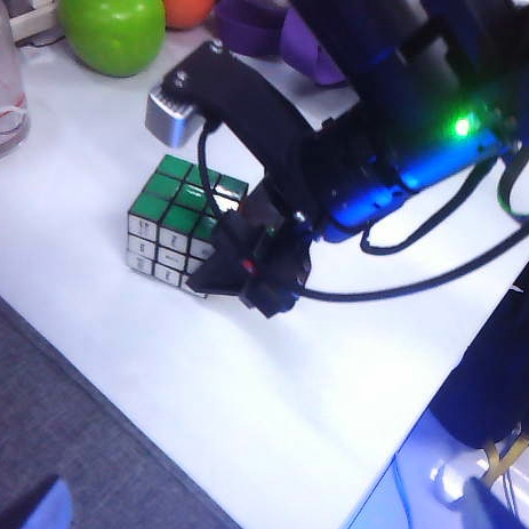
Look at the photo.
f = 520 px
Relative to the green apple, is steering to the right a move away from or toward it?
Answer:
Away from.
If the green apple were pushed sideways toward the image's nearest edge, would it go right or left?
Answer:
Left.
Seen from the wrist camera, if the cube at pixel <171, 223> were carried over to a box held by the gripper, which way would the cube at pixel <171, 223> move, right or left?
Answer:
Right.
